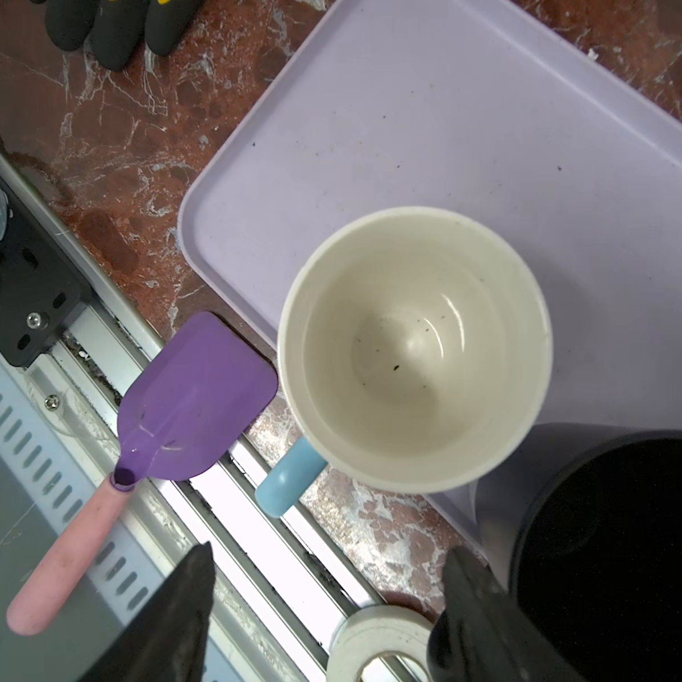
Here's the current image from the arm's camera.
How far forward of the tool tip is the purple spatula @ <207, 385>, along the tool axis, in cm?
It's 12.8cm.
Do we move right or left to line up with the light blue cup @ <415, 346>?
Right for the light blue cup @ <415, 346>.
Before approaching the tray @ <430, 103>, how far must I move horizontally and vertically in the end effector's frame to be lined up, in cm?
Go 6.6cm right and 10.4cm up.
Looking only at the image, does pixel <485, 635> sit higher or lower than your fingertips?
Pixel <485, 635> is lower in the image.
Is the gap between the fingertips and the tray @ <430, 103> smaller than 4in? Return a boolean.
False
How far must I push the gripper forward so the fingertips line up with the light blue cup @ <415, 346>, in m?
0.132m ahead.
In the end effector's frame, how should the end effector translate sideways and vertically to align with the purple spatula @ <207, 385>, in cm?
It's 6.5cm left and 3.3cm down.
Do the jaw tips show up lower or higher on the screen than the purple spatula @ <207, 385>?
In the 2D image, the jaw tips appear lower than the purple spatula @ <207, 385>.
